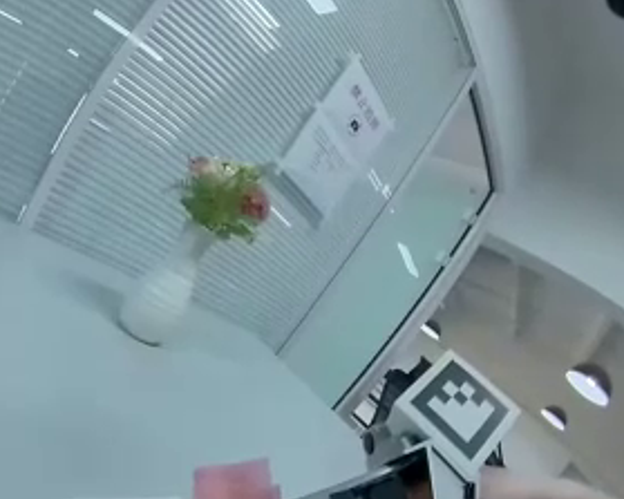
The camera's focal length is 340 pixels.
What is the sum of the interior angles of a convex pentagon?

540 degrees

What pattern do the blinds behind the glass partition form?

Narrow parallel stripes

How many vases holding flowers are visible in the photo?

There is one vase holding flowers.

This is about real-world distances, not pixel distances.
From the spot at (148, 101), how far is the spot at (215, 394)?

77.1 cm

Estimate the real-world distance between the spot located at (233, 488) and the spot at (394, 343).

243.8 cm

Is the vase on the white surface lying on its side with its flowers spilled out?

No, it is not.

